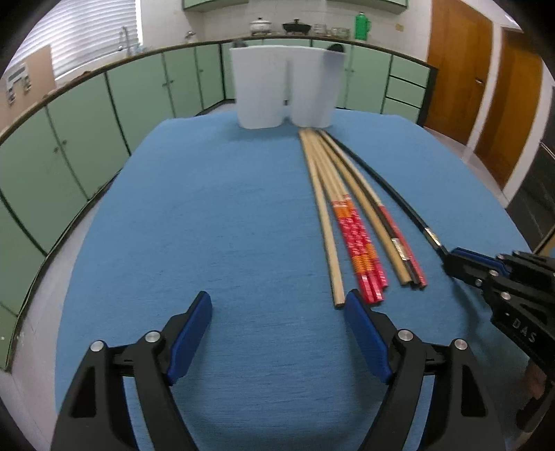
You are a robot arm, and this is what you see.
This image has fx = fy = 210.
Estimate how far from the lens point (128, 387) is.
It's about 7.8 cm away.

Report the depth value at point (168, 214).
It's roughly 16.6 cm from the lens.

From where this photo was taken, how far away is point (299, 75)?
Somewhere near 21.4 cm.

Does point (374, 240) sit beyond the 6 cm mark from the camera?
Yes.

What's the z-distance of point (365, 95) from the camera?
153.5 cm, roughly.

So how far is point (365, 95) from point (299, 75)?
approx 189.3 cm

